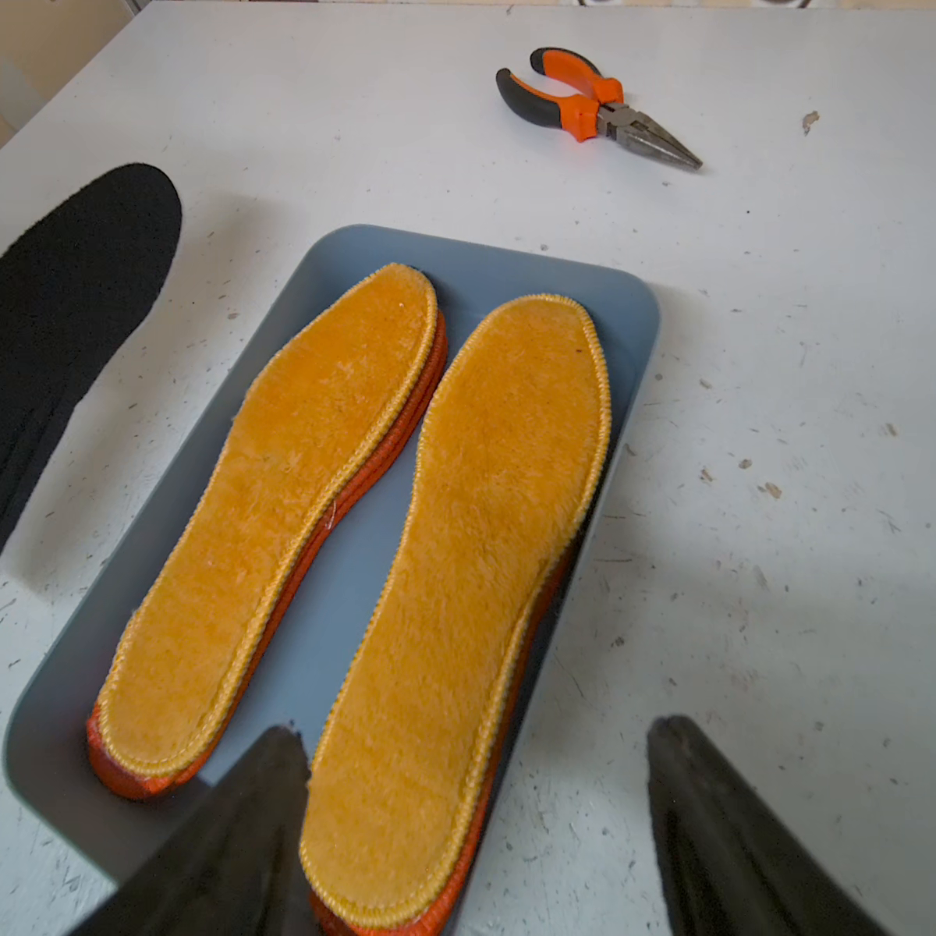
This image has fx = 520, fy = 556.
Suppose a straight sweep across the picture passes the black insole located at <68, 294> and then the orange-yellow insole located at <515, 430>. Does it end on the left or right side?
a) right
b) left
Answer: a
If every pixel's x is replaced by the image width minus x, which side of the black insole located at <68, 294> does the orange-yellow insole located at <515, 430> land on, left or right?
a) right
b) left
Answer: b
